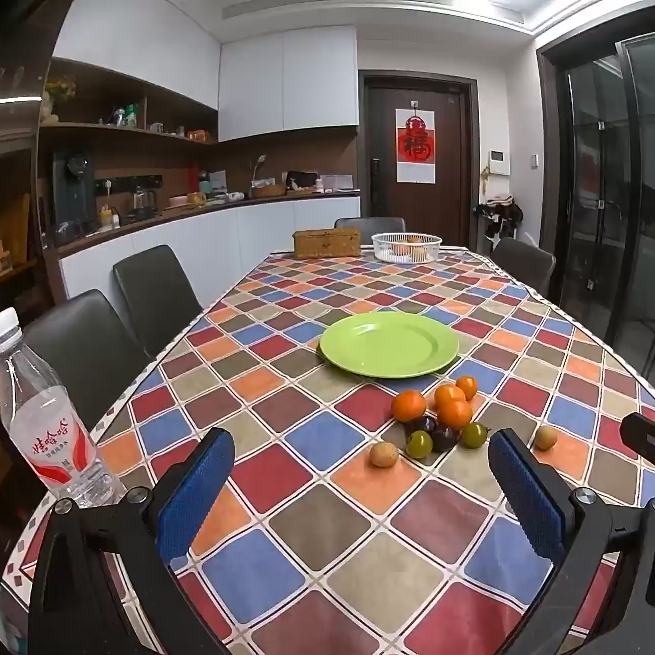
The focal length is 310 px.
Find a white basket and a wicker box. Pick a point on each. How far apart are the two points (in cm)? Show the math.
White basket: pixel (391, 246), depth ≈ 100.1 cm
Wicker box: pixel (340, 242), depth ≈ 112.4 cm
Difference across the image ≈ 18.6 cm
Depth difference = 112.4 - 100.1 = 12.3 cm
Total distance = sqrt(difference across the image^2 + depth difference^2) = sqrt(18.6^2 + 12.3^2) = 22.3 cm
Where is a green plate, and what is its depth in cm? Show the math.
Position in the image: (377, 344)
Edges: (319, 344), (458, 344)
Size in the image = 458 - 319 = 139 px
Real size ≈ 21.8 cm
Distance from the camera = focal length * real size / size in the image = 310 * 21.8 / 139 = 48.6 cm
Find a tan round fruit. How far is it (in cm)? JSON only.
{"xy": [383, 453], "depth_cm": 28.5}
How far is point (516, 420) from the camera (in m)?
0.34
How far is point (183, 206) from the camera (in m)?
1.56
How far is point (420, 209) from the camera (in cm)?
245.9
